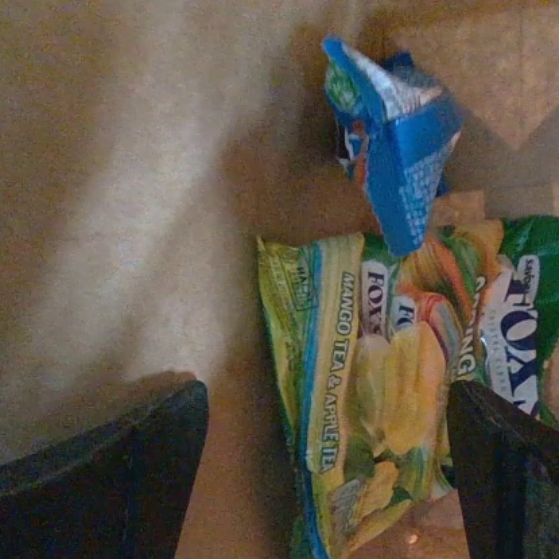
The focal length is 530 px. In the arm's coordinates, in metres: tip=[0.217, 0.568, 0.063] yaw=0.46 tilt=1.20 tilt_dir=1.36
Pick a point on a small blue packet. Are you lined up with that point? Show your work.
Small blue packet: at (399, 117)
Going straight down, the gripper lands at: (245, 378)
Gap right in the picture ≈ 0.016 m
Gap up in the picture ≈ 0.077 m
Picture right, in the arm's axes = (cos(yaw), sin(yaw)) = (cos(0.46), sin(0.46)) = (0.896, 0.444)
Picture up, in the arm's axes = (-sin(yaw), cos(yaw)) = (-0.444, 0.896)
Move = gap right × picture right + gap up × picture up = 0.016 × (0.896, 0.444) + 0.077 × (-0.444, 0.896) = (-0.020, 0.076) m
Target = tip + move = (0.217, 0.568) + (-0.020, 0.076) = (0.197, 0.644) m
Distance to move = √((-0.020)² + 0.076²) = 0.079 m
Lined up (within 0.02 m)? 0.079 ≥ 0.02, so no
